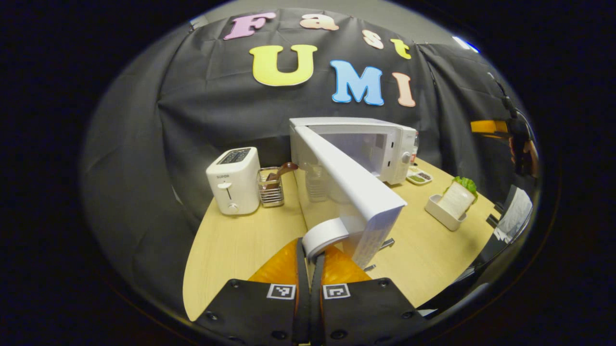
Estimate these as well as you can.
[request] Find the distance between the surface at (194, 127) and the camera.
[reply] 21.8 inches
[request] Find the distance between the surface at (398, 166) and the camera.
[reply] 20.9 inches
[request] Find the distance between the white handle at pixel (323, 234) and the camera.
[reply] 4.6 inches
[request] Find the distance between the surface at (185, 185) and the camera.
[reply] 26.9 inches
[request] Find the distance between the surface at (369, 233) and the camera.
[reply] 3.8 inches
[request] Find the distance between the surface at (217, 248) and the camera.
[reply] 12.4 inches
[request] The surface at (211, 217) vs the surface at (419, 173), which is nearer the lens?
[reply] the surface at (211, 217)
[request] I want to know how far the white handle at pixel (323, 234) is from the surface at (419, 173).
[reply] 30.9 inches
